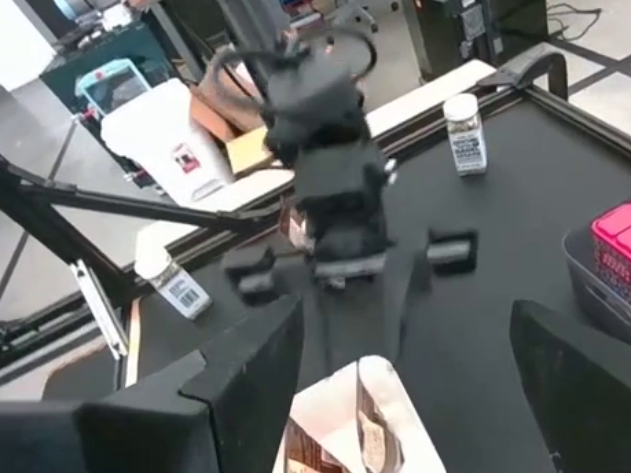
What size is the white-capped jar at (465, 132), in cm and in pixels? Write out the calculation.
Real size ≈ 11.3 cm
Edge pixels: (458, 96), (473, 174)
Size in the image = √((473 - 458)² + (174 - 96)²) = 79 px
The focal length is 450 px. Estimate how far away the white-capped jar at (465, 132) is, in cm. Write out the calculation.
Distance from the camera = focal length × real size / size in the image = 450 × 11.3 / 79 = 64.4 cm
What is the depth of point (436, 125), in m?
0.743
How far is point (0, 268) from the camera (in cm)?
284.7
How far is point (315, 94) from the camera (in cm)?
30.9
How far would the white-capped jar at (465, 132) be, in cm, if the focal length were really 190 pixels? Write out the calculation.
Distance from the camera = focal length × real size / size in the image = 190 × 11.3 / 79 = 27.2 cm
